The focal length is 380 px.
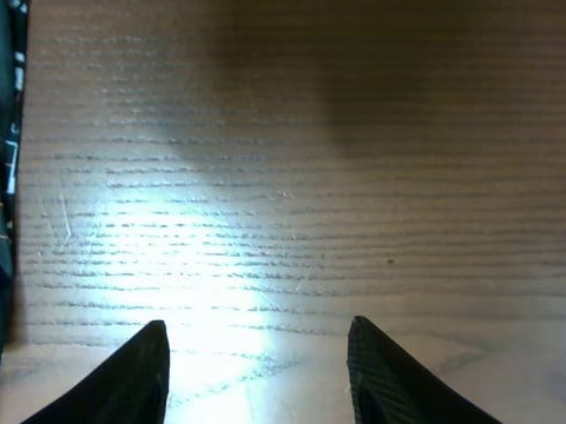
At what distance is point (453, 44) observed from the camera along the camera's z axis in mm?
132

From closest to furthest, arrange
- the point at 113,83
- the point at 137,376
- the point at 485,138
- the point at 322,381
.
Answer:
the point at 137,376 < the point at 113,83 < the point at 485,138 < the point at 322,381

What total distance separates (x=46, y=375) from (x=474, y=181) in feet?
0.636

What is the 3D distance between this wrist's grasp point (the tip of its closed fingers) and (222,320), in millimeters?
68

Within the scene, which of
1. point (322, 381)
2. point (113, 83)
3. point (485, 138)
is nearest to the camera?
point (113, 83)

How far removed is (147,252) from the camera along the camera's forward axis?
0.144 metres

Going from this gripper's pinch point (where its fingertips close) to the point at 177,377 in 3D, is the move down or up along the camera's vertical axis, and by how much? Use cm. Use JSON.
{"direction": "down", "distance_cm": 3.9}

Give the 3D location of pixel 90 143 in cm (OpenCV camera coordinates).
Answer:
(-6.6, -2.4, 12.7)

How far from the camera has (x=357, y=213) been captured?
14.9cm

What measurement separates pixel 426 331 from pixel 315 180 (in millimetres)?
89

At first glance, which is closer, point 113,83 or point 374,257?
point 113,83

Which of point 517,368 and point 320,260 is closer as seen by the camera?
point 320,260

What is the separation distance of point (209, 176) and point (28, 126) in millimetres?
63

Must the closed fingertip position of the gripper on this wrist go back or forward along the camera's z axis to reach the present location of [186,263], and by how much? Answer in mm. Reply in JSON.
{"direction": "forward", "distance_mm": 53}

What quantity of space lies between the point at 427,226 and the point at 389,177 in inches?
1.08

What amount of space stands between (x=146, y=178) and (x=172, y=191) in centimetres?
1.0

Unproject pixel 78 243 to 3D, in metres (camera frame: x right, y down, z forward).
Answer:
(-0.077, 0.012, 0.139)

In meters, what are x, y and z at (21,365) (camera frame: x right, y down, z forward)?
(-0.111, 0.066, 0.155)

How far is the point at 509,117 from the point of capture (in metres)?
0.144

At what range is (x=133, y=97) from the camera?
123 mm

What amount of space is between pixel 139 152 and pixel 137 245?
0.036 m

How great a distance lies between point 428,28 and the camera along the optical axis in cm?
12.9

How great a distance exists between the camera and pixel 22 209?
0.132m

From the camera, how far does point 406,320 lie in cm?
17.1

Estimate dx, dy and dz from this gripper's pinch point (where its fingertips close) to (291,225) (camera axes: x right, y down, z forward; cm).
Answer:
(1.0, -2.9, 5.3)

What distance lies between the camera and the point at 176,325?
0.157 metres
